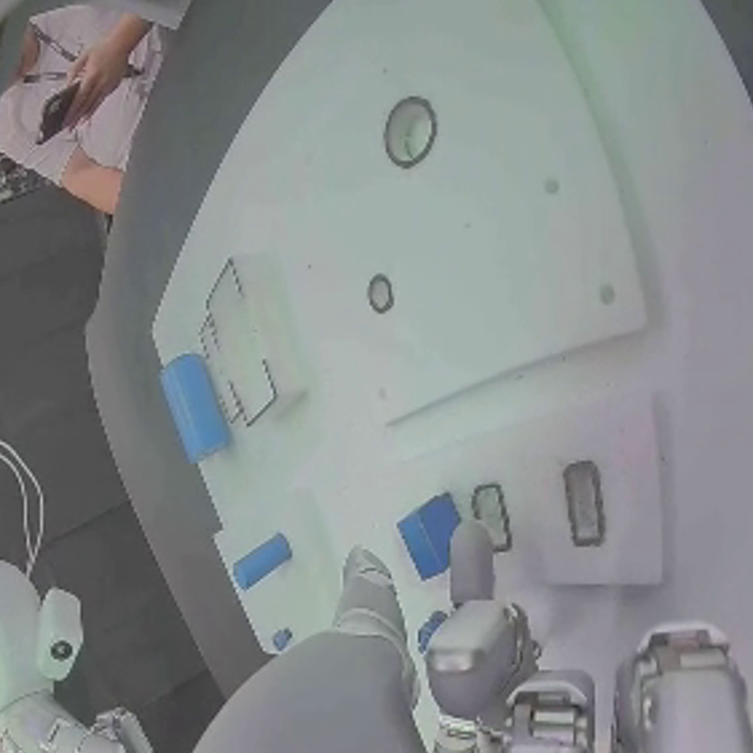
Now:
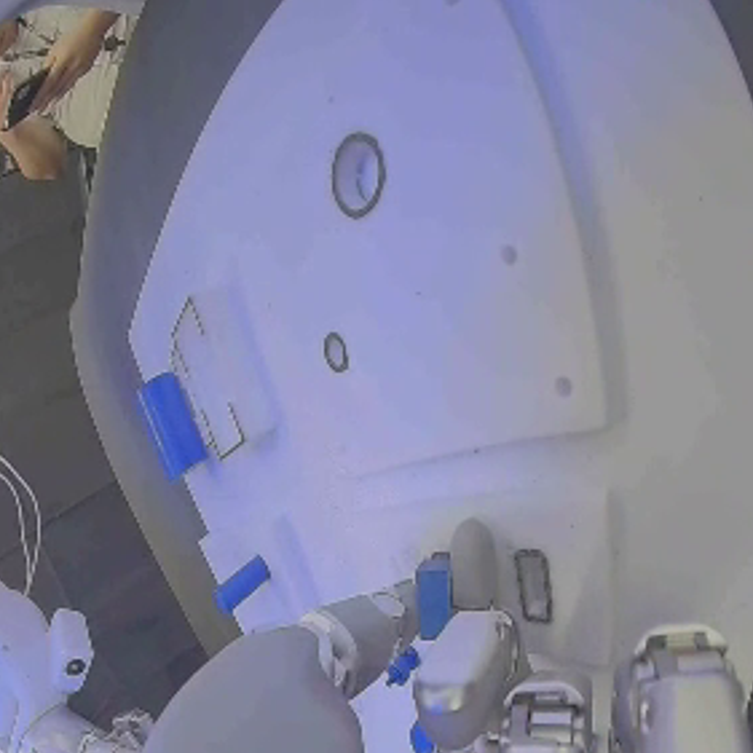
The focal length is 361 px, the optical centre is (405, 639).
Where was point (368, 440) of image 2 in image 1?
[409, 377]
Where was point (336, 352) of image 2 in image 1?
[380, 293]
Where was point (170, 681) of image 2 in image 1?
[172, 709]
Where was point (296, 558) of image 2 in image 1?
[317, 528]
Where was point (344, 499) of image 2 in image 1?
[377, 452]
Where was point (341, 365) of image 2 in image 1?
[385, 305]
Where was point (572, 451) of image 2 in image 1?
[615, 362]
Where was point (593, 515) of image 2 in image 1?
[641, 418]
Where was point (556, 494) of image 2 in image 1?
[602, 404]
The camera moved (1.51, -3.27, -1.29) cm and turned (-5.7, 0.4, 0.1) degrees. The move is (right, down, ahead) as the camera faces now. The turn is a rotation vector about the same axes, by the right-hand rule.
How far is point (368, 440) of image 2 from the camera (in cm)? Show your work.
In image 1: (409, 377)
Lens distortion: too large to triangulate
Estimated depth ≈ 13.2 cm
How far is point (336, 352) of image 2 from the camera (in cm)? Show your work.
In image 1: (380, 293)
Lens distortion: too large to triangulate
Estimated depth ≈ 12.0 cm
